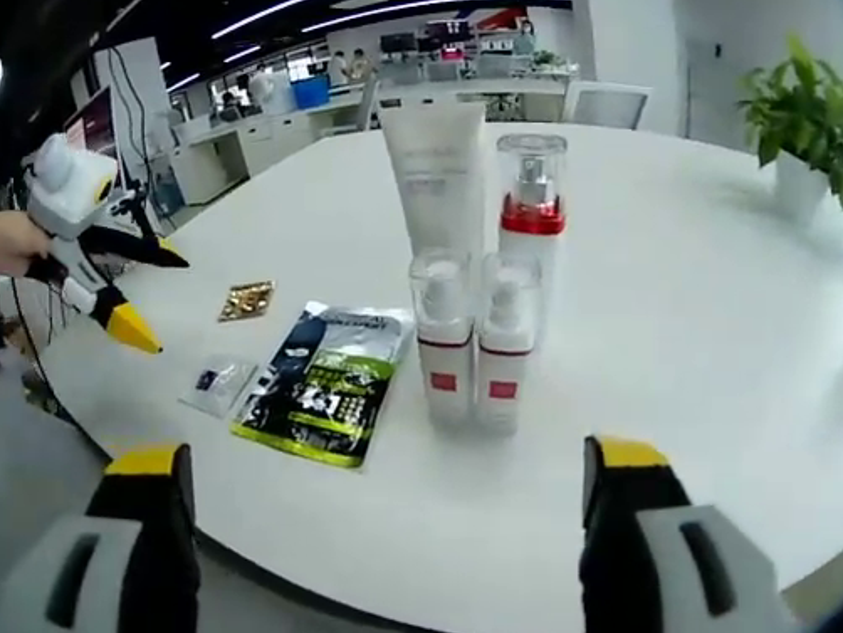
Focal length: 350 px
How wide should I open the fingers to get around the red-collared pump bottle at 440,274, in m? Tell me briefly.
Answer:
The red-collared pump bottle at 440,274 is roughly 0.027 meters across.
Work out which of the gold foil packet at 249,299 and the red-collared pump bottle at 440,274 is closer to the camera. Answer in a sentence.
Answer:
Weighing the gold foil packet at 249,299 against the red-collared pump bottle at 440,274 for camera distance, the nearer is the red-collared pump bottle.
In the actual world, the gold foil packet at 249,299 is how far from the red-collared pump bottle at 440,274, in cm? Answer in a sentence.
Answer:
A string stretched from the gold foil packet at 249,299 to the red-collared pump bottle at 440,274 would measure 30.4 centimeters.
